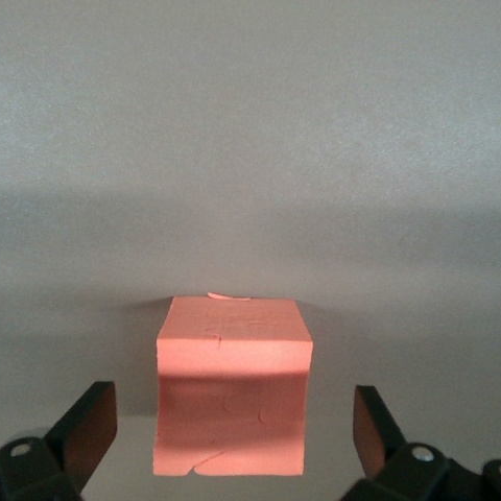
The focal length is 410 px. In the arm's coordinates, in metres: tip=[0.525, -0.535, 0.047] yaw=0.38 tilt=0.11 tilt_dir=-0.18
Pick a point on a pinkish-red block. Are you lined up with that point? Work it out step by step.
Pinkish-red block: pixel (233, 355)
Where the gripper would land: (235, 407)
Offset right in the picture ≈ 0.000 m
Offset up in the picture ≈ 0.026 m
Picture right, in the arm's axes = (cos(yaw), sin(yaw)) = (cos(0.38), sin(0.38)) = (0.929, 0.371)
Picture up, in the arm's axes = (-sin(yaw), cos(yaw)) = (-0.371, 0.929)
Move = offset right × picture right + offset up × picture up = 0.000 × (0.929, 0.371) + 0.026 × (-0.371, 0.929) = (-0.010, 0.024) m
New position = tip + move = (0.525, -0.535) + (-0.010, 0.024) = (0.515, -0.511) m
Length of the move = √((-0.010)² + 0.024²) = 0.026 m
Lined up (within 0.02 m)? 0.026 ≥ 0.02, so no
